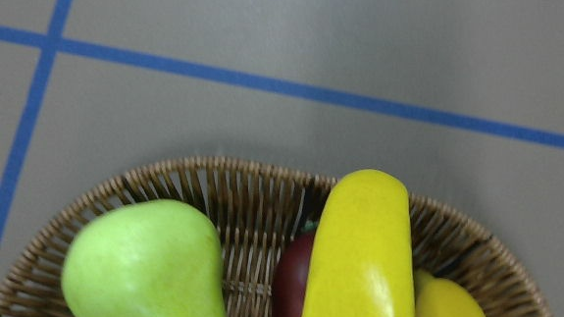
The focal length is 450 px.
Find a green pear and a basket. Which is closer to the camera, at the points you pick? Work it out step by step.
Green pear: pixel (146, 284), depth ≈ 20.6 cm
Basket: pixel (244, 182), depth ≈ 25.5 cm
Depths: 20.6 < 25.5
Closer: green pear
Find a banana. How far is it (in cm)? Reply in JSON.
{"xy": [357, 294], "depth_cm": 15.1}
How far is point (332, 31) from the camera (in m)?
0.314
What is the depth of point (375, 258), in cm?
16.1
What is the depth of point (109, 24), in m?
0.300
